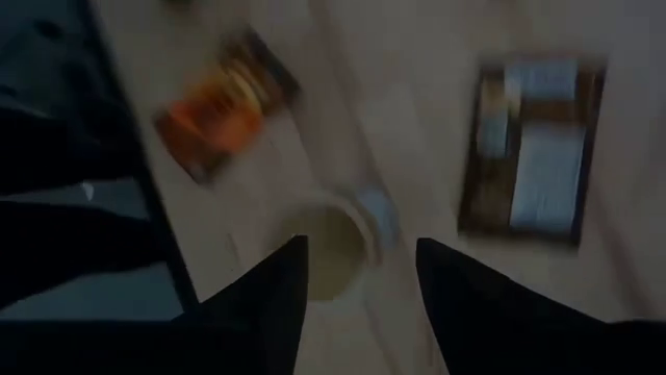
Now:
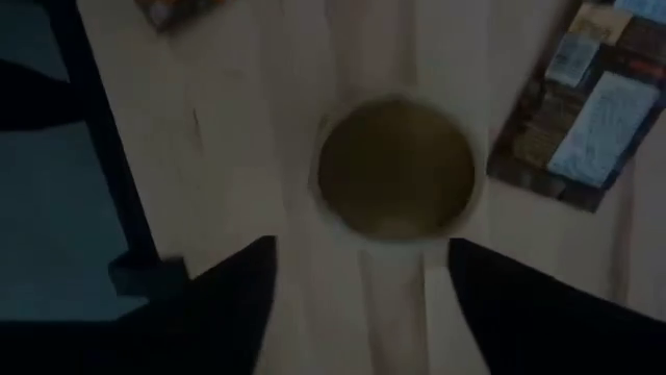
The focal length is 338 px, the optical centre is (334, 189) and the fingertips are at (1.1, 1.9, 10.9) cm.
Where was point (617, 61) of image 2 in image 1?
[529, 128]
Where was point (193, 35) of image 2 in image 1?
[222, 181]
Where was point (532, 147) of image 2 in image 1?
[488, 207]
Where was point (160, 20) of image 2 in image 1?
[199, 176]
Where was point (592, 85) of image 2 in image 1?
[517, 150]
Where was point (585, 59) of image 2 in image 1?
[501, 134]
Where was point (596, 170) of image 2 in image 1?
[560, 210]
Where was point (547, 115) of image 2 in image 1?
[490, 180]
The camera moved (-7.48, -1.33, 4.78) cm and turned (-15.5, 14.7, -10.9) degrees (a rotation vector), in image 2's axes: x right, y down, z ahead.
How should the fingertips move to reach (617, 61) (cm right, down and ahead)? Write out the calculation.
Match in image 1: (529, 128)
Lens distortion: small
Corrected for the turn = (529, 128) rotated by (15.5, -14.7, 10.9) degrees = (451, 69)
Shift in x = 451 - 617 = -166 px
Pixels from centre = 451 - 334 = 117 px
Depth = (focal length * move right - pixels from centre * move ahead) / shift = (338 * (-7.48) - 117 * 4.78) / (-166) = (-2528.24 - 559.26) / (-166) = -3087.5 / (-166) = 18.6 cm
Right of the camera: about 15.8 cm
Down from the camera: about -7.1 cm
Offset = (right, down, depth) - fingertips = (15.8, -7.1, 18.6) - (1.1, 1.9, 10.9) = (14.7, -9.0, 7.7) cm
Between the fingers? no
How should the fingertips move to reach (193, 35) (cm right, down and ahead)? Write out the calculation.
Match in image 1: (222, 181)
Lens distortion: small
Corrected for the turn = (222, 181) rotated by (15.5, -14.7, 10.9) degrees = (118, 44)
Shift in x = 118 - 193 = -75 px
Pixels from centre = 118 - 334 = -216 px
Depth = (focal length * move right - pixels from centre * move ahead) / shift = (338 * (-7.48) - (-216) * 4.78) / (-75) = (-2528.24 - (-1032.48)) / (-75) = -1495.76 / (-75) = 19.9 cm
Right of the camera: about -8.5 cm
Down from the camera: about -9.2 cm
Offset = (right, down, depth) - fingertips = (-8.5, -9.2, 19.9) - (1.1, 1.9, 10.9) = (-9.6, -11.1, 9.0) cm
Between the fingers? no
